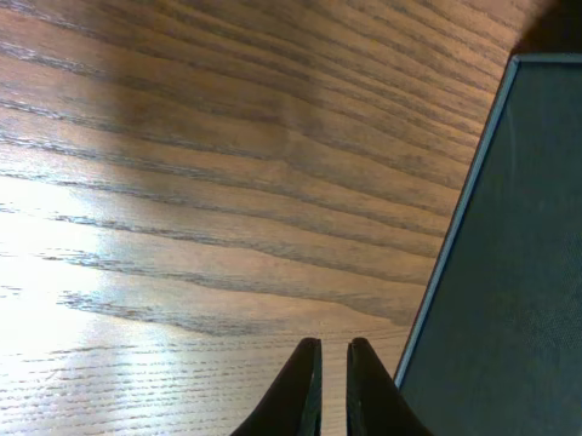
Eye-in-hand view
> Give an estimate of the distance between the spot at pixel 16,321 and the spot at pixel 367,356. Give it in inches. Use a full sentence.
The spot at pixel 367,356 lies at a distance from the spot at pixel 16,321 of about 4.3in.
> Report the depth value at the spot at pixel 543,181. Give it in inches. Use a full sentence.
The spot at pixel 543,181 lies at roughly 5.1in from the camera.
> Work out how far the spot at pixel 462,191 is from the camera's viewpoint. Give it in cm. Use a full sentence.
The spot at pixel 462,191 lies at roughly 16.5cm from the camera.
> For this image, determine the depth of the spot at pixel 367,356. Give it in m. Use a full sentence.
Seen from the camera, the spot at pixel 367,356 lies at a depth of 0.079m.
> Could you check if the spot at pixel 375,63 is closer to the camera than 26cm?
yes
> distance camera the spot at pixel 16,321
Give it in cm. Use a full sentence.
The spot at pixel 16,321 is at a depth of 12.7cm.
